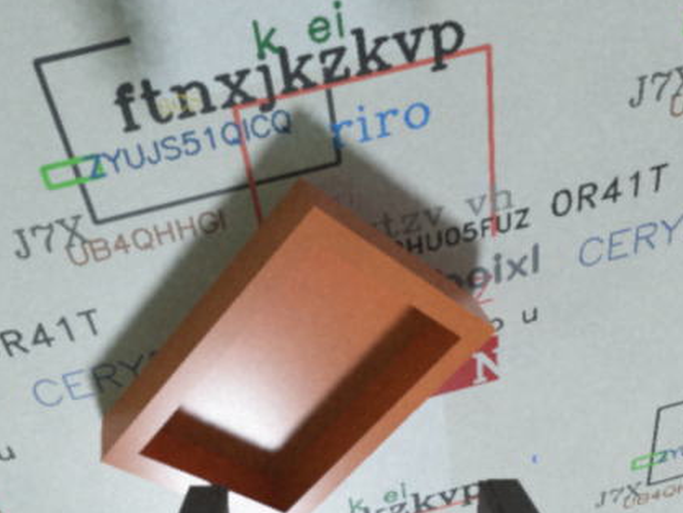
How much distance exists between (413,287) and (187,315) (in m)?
0.066

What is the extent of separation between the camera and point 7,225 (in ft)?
0.640

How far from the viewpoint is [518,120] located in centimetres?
21.7

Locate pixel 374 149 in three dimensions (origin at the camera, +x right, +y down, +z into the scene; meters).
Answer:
(0.009, -0.029, 0.210)

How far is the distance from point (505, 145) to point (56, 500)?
0.182 metres

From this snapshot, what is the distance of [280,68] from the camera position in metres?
0.193

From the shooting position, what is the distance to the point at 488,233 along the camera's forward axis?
0.233 meters

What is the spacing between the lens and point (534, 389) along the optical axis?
0.892 ft

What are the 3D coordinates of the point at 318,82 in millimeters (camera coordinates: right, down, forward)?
(-6, -44, 197)

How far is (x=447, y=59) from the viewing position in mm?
203

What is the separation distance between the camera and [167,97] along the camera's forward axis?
18.9 centimetres

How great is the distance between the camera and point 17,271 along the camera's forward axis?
202mm

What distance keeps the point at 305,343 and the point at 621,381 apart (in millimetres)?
123
